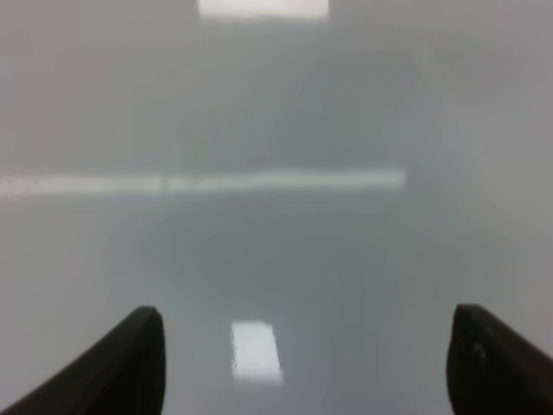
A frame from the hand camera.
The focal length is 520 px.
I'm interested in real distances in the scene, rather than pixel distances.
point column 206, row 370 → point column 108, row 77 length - 0.158m
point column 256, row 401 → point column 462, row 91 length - 0.189m
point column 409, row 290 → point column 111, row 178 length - 0.162m
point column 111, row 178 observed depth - 0.268m
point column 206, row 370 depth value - 0.276m
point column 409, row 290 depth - 0.269m
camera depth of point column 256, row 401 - 0.277m
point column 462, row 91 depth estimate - 0.257m
